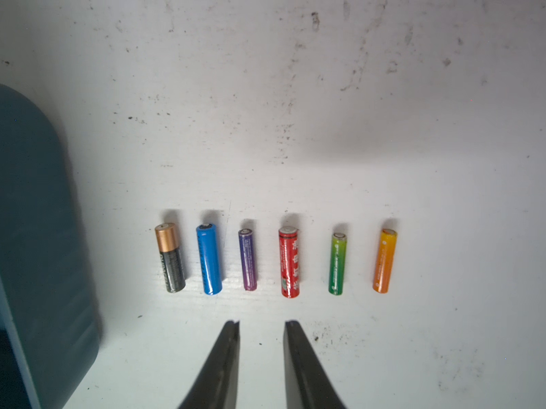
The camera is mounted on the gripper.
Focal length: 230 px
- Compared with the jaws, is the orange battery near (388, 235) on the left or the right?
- Right
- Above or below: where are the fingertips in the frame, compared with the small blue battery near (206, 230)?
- Below
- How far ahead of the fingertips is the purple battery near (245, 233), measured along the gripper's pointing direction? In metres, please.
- 0.073 m
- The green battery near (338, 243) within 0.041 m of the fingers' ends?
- No
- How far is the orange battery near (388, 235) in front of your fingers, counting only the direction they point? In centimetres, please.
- 6.8 cm
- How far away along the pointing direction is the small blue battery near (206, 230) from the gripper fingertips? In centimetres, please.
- 7.1 cm
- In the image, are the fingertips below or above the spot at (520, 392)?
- Above
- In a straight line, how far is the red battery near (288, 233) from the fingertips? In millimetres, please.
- 71 mm
